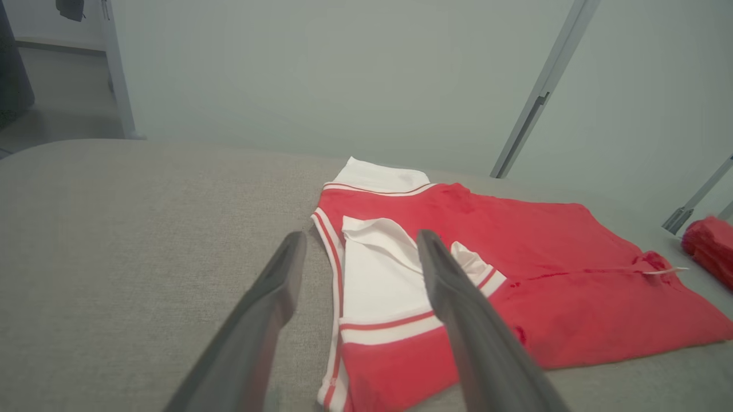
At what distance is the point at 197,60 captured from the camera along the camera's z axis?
595mm

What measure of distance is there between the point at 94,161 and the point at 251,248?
0.237 m

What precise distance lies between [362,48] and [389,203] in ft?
1.604

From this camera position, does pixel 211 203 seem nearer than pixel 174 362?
No

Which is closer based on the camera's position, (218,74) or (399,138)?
(218,74)

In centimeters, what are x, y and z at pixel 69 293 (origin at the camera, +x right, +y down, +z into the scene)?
(-19.5, 5.0, 17.5)

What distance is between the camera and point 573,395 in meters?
0.193

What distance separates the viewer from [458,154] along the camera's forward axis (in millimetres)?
824

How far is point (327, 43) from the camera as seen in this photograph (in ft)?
2.024

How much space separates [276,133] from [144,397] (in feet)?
2.156

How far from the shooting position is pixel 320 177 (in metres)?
0.372

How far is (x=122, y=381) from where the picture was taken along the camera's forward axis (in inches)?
5.66

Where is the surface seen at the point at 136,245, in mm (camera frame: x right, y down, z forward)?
(-183, 22, 217)

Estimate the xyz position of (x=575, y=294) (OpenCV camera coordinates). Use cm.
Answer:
(18.4, 6.8, 24.1)

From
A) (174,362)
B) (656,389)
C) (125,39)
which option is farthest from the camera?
(125,39)

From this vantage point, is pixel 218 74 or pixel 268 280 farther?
pixel 218 74

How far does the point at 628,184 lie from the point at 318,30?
1.176m

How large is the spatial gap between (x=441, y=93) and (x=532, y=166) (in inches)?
16.14

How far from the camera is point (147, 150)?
34.7 cm

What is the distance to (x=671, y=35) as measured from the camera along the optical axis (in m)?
0.711

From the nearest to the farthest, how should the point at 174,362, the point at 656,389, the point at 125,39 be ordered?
1. the point at 174,362
2. the point at 656,389
3. the point at 125,39

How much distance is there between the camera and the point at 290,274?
0.082 m

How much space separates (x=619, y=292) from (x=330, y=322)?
27.6 cm
